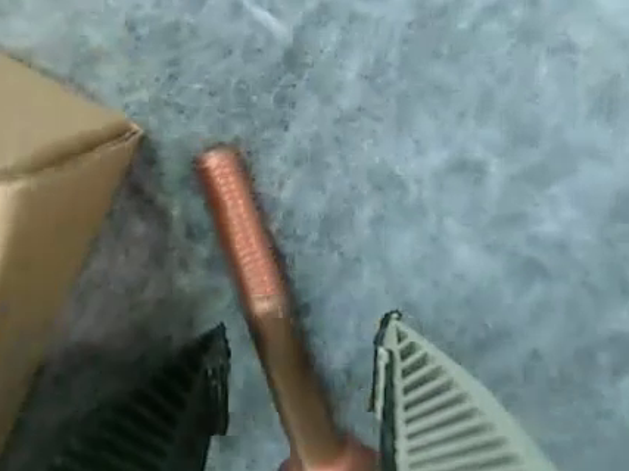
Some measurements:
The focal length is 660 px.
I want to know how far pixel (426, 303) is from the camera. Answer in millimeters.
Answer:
Pixel (426, 303) has a depth from the camera of 152 millimeters.
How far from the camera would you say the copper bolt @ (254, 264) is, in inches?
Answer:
Along the camera's viewing axis, the copper bolt @ (254, 264) is 5.6 inches out.
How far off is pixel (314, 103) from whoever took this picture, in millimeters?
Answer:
In this image, the depth of pixel (314, 103) is roughly 145 millimeters.
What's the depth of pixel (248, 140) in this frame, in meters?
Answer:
The camera is separated from pixel (248, 140) by 0.146 meters.
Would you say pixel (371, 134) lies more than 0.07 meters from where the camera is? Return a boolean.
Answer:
true
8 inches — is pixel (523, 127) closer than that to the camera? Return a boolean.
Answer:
true
